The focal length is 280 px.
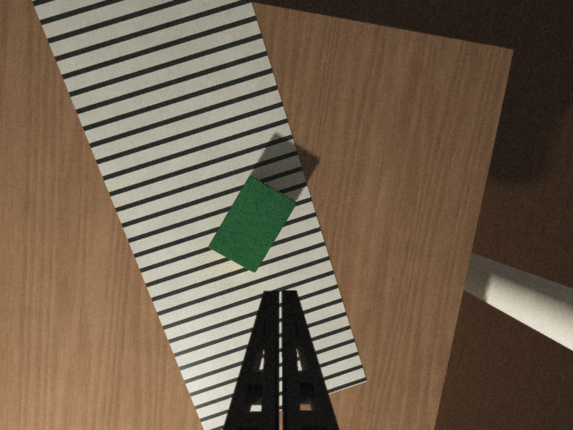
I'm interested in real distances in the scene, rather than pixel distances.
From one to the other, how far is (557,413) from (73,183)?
2051 mm

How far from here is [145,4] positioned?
337 mm

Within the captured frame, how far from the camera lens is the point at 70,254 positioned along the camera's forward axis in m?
0.366

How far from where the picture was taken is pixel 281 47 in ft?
1.155

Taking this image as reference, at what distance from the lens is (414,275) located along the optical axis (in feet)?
1.306

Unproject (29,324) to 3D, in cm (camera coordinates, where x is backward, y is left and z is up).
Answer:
(-37.4, 34.3, -14.6)

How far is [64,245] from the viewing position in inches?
14.35

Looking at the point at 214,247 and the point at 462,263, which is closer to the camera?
the point at 214,247

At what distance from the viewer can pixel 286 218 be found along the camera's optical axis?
1.128ft

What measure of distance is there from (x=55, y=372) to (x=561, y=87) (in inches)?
69.62

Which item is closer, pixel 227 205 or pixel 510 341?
pixel 227 205

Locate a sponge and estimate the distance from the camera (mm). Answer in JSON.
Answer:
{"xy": [252, 224], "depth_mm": 342}

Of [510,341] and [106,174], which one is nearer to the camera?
[106,174]

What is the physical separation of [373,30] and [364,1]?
35.93 inches

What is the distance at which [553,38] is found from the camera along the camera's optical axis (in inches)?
43.58

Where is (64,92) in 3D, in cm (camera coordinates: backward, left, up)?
(-34.3, 27.2, 15.0)

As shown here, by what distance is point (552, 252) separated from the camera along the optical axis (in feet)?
3.982

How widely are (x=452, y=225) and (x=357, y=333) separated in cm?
20.4
